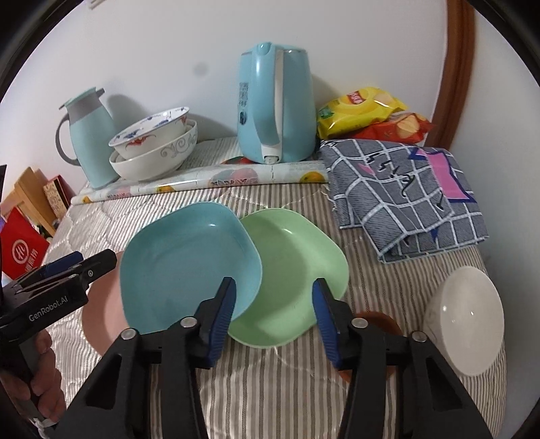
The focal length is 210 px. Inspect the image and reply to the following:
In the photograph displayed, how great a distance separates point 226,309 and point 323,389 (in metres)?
0.146

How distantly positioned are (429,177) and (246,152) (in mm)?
312

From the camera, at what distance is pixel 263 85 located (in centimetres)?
20.3

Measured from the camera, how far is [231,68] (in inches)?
12.75

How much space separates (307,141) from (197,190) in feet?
0.671

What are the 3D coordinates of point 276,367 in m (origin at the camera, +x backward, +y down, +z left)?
(-0.168, 0.132, -0.001)

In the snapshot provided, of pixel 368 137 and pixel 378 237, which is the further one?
pixel 368 137

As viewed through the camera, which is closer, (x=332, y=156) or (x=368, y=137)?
(x=332, y=156)

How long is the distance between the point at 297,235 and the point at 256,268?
9.1cm

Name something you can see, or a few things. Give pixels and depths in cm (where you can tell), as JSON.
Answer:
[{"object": "small brown bowl", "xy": [377, 320]}, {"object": "white bowl", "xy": [465, 324]}, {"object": "folded checked cloth", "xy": [405, 196], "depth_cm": 24.9}, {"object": "green plate", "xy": [297, 266], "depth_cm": 23.6}]

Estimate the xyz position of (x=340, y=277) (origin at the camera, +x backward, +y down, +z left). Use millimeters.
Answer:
(-199, 47, -66)

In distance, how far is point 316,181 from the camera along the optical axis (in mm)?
314

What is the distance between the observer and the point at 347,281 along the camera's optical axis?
7.47 inches

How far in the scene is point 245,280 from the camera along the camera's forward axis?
0.177 meters

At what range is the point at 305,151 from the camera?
1.109 ft

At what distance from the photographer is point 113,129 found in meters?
0.329

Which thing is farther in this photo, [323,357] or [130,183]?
[130,183]

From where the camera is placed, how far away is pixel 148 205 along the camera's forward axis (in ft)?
1.035
